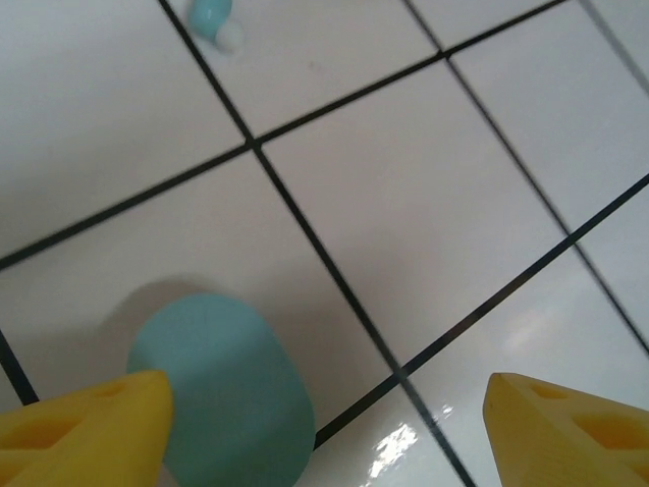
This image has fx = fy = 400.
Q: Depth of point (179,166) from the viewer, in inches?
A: I'd estimate 5.6 in.
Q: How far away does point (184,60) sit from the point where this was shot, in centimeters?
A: I'd estimate 15.2 cm.
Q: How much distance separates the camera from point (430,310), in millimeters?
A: Estimated at 152 mm.
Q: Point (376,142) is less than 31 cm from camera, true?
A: yes
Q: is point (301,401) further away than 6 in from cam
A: no
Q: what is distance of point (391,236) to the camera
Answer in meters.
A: Depth: 0.155 m.
